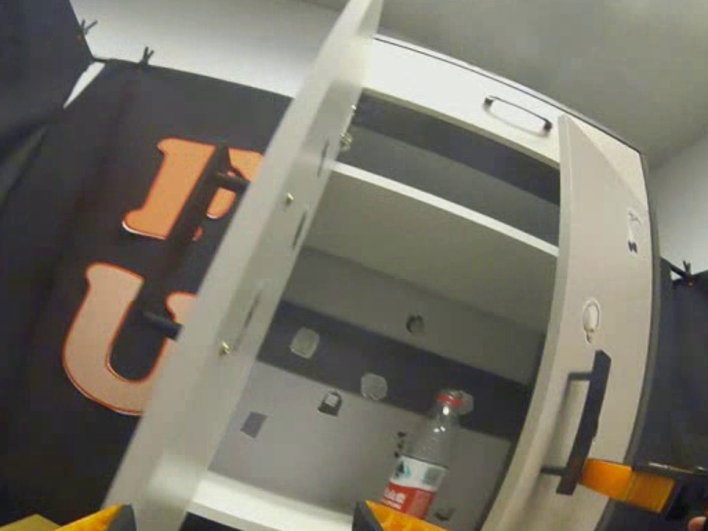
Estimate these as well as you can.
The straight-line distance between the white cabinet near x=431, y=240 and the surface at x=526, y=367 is 14 inches.
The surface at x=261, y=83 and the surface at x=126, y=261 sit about 33 inches from each other.
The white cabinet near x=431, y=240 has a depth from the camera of 25 inches.
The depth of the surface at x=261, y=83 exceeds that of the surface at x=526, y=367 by 21 inches.
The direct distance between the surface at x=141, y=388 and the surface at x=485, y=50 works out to 77 inches.
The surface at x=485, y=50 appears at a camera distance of 67 inches.
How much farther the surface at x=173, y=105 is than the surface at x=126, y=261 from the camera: 9 inches.
